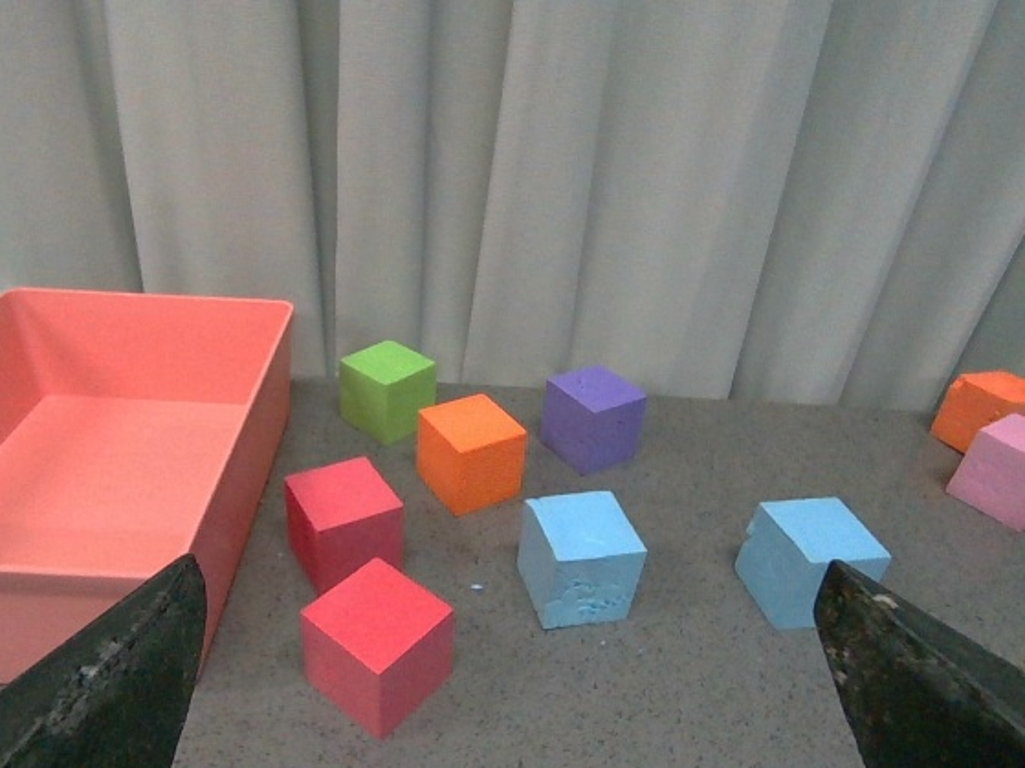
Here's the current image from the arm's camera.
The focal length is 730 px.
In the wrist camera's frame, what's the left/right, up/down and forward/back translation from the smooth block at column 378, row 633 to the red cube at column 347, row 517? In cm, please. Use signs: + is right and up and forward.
-2.5, 5.3, 7.5
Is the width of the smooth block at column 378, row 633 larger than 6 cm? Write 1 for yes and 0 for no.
1
